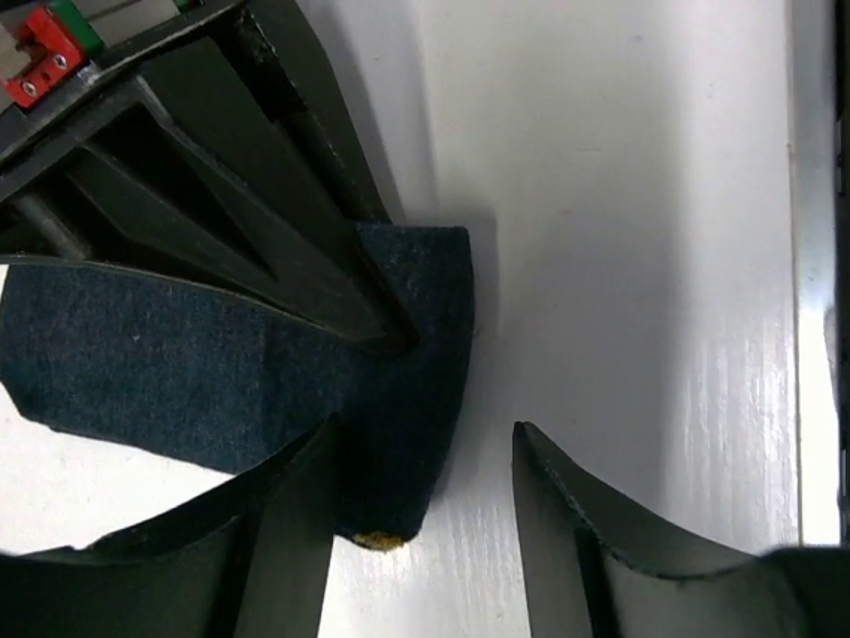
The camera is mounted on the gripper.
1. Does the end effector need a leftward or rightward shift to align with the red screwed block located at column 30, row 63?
left
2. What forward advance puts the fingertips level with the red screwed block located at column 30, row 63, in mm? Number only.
12
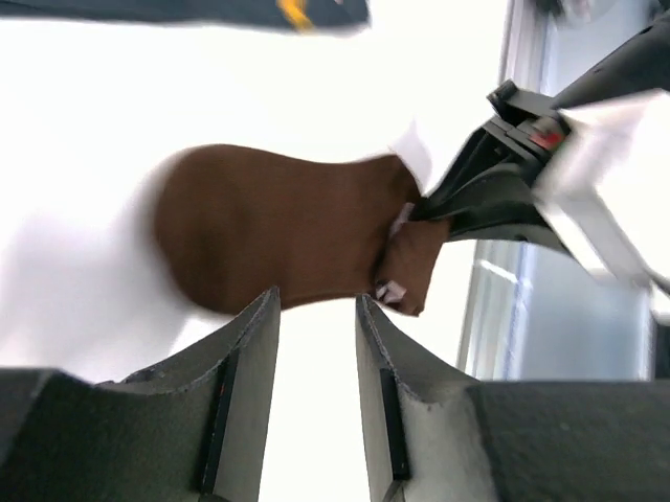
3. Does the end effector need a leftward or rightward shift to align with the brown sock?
left
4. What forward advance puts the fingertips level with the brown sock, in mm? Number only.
65
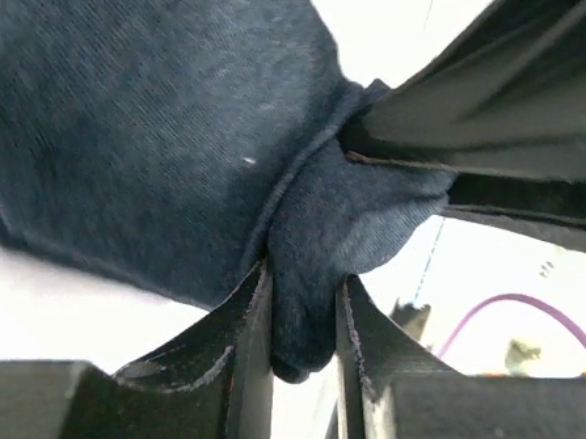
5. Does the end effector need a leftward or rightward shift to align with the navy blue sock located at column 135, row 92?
left
